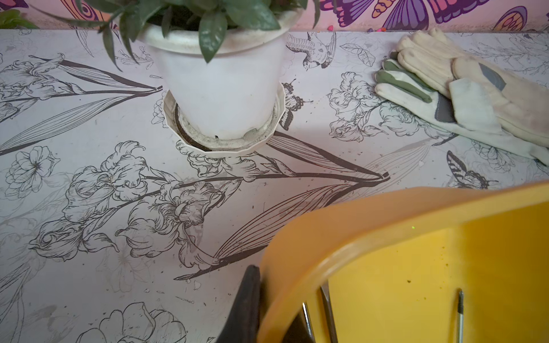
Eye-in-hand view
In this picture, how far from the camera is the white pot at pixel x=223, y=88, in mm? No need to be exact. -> Estimated at 174 mm.
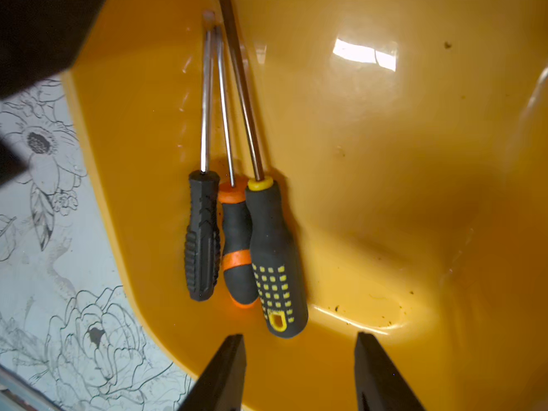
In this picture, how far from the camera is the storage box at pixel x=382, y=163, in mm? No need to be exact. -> Estimated at 126 mm.
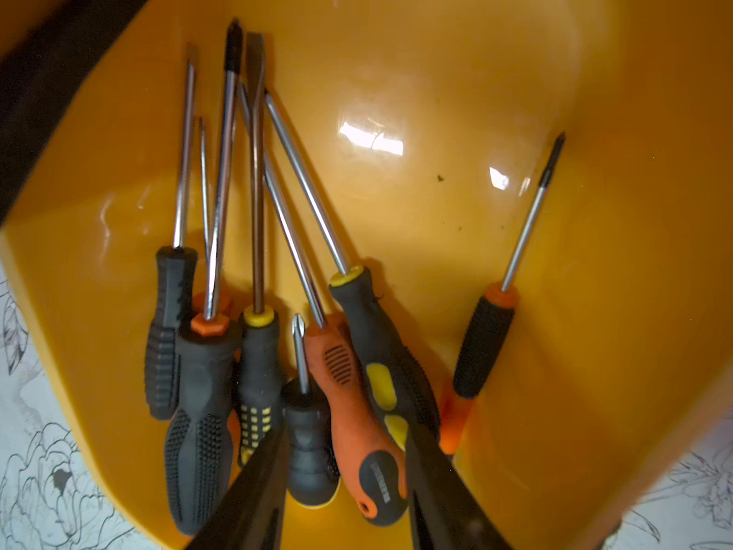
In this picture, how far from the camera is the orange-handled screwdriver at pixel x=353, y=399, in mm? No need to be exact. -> Estimated at 131 mm.
